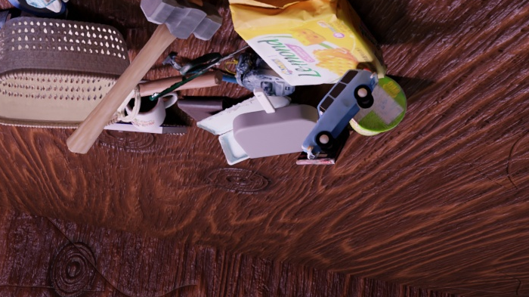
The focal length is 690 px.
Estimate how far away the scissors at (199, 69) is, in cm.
108.4
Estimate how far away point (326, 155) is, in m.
1.354
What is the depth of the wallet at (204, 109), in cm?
142.1
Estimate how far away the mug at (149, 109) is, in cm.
137.7
